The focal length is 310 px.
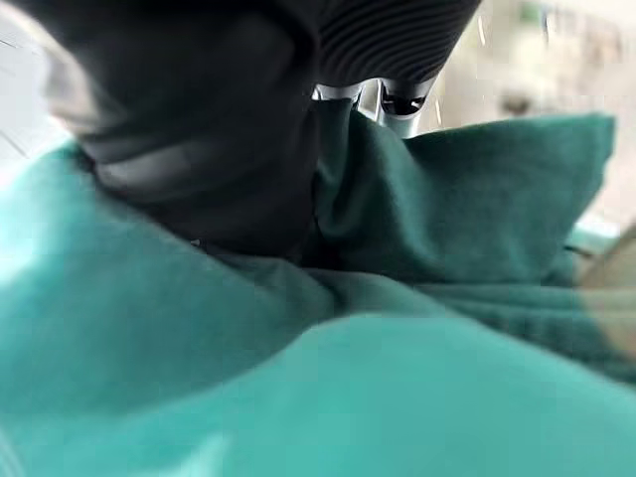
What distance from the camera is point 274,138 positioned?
2.95 inches

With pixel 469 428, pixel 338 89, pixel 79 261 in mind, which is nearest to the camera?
pixel 469 428

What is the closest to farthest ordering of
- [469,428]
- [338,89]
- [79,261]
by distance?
1. [469,428]
2. [79,261]
3. [338,89]

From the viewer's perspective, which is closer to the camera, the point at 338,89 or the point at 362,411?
the point at 362,411

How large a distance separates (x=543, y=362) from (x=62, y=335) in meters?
0.122

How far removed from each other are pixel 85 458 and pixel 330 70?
130 millimetres

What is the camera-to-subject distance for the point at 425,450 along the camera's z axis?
0.066m

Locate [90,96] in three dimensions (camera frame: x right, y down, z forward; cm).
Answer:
(-5.0, -3.7, 7.5)

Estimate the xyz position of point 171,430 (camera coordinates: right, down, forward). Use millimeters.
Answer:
(-36, 49, 87)

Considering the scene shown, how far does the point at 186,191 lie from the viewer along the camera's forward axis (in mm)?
85

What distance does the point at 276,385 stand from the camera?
0.075 meters

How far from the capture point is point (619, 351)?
85mm

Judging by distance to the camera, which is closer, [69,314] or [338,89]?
[69,314]

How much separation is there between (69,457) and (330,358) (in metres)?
0.066

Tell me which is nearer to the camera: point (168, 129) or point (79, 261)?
point (168, 129)

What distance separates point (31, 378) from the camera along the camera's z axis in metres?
0.092

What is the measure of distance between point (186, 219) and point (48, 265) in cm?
4.8

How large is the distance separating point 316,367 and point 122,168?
70 mm

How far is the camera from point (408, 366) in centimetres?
7.7

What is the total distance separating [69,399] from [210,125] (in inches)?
3.48

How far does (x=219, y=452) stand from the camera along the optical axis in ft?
0.240

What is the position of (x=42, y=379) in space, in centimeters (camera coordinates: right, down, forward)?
(-7.6, 3.7, 9.2)

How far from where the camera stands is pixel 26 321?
94 millimetres
